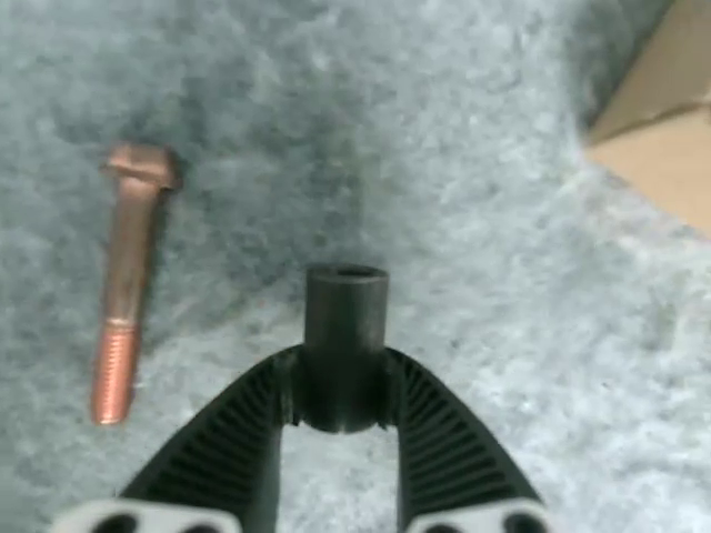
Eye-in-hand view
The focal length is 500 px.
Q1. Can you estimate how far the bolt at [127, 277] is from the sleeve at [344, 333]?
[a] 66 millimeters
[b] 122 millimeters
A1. [a] 66 millimeters

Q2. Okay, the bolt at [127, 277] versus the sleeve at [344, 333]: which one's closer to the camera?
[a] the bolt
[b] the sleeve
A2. [b] the sleeve

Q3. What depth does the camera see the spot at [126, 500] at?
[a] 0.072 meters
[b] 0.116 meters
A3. [a] 0.072 meters

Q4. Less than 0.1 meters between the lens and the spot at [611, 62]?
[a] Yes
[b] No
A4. [b] No

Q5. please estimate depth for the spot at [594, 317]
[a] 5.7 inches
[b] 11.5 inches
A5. [a] 5.7 inches

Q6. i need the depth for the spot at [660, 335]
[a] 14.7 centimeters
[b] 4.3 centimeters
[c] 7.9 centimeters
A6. [a] 14.7 centimeters

